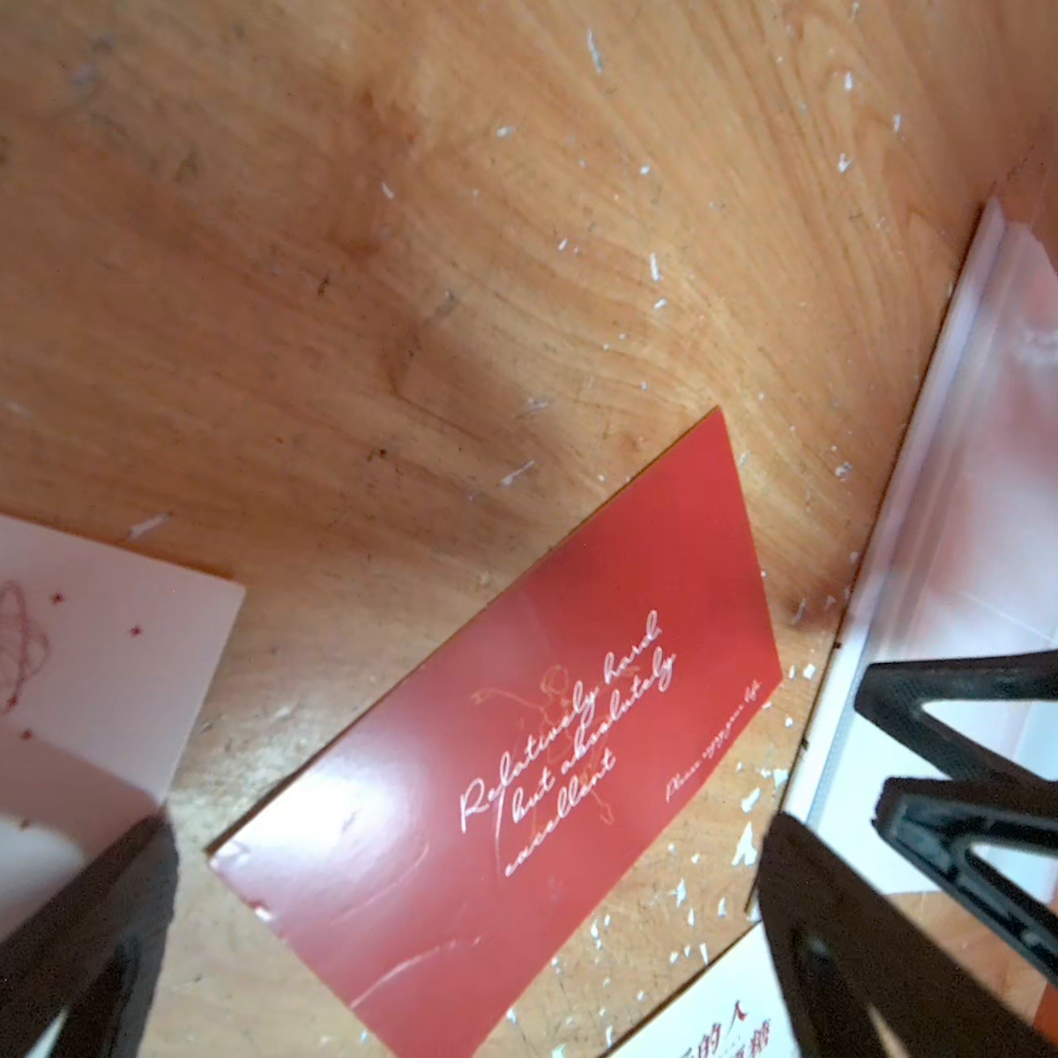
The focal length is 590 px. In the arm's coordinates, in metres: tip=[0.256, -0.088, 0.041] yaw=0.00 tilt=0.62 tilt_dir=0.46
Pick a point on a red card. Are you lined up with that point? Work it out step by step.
Red card: pixel (457, 831)
Going straight down, the gripper lands at: (396, 767)
Offset right in the image: about 0.014 m
Offset up in the image: about -0.019 m
Image right, in the arm's axes = (cos(yaw), sin(yaw)) = (cos(0.00), sin(0.00)) = (1.000, 0.000)
Image up, in the arm's axes = (-sin(yaw), cos(yaw)) = (0.000, 1.000)
Move = offset right * image right + offset up * image up = 0.014 * (1.000, 0.000) + (-0.019) * (0.000, 1.000) = (0.014, -0.019) m
Target = tip + move = (0.256, -0.088) + (0.014, -0.019) = (0.270, -0.107) m
Distance to move = sqrt(0.014^2 + (-0.019)^2) = 0.024 m
Lined up (within 0.02 m)? 0.024 >= 0.02, so no
